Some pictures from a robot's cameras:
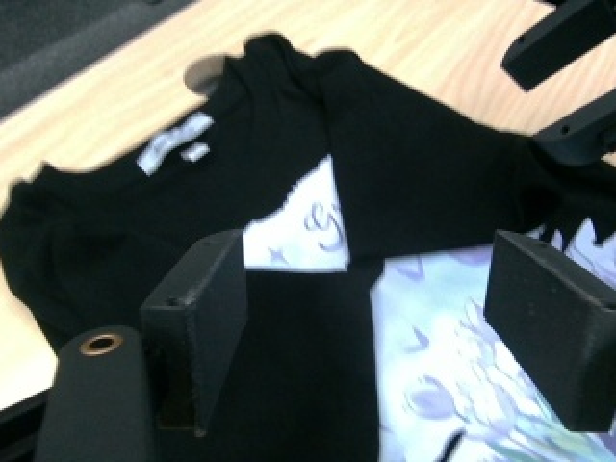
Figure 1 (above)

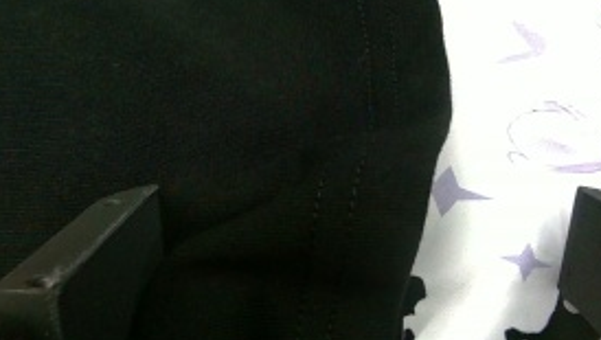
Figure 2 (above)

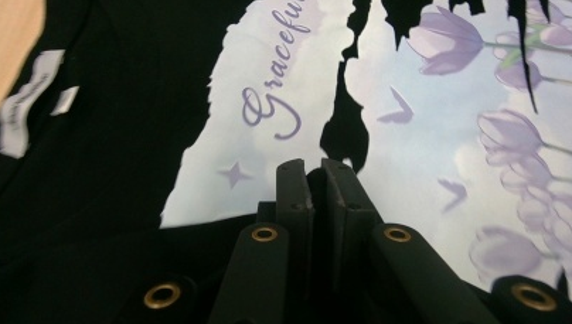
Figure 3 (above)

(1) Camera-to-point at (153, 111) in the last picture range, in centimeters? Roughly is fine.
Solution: 15
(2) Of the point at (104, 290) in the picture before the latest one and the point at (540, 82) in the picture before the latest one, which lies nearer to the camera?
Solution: point at (104, 290) in the picture before the latest one
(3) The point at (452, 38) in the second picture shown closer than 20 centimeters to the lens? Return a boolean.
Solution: true
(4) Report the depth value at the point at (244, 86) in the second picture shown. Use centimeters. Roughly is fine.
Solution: 11
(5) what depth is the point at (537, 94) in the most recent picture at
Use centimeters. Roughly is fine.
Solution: 13
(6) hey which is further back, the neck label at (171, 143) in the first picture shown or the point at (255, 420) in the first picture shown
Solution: neck label at (171, 143) in the first picture shown
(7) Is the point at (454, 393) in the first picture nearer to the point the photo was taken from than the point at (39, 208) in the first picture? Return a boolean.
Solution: true
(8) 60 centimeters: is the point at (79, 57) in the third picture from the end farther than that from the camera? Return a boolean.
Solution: true
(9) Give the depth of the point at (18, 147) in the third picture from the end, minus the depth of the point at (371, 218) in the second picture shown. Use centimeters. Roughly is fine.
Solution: 20
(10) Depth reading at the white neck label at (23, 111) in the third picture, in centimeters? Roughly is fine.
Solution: 14
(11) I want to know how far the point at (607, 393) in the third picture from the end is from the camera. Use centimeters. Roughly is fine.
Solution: 7
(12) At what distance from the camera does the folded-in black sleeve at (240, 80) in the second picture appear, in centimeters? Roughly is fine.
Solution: 11
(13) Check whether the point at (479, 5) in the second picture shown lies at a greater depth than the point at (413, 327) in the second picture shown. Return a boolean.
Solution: true
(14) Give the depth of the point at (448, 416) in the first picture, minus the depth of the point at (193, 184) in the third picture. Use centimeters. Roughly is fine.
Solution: 5
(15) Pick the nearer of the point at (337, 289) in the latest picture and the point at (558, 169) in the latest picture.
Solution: point at (337, 289) in the latest picture
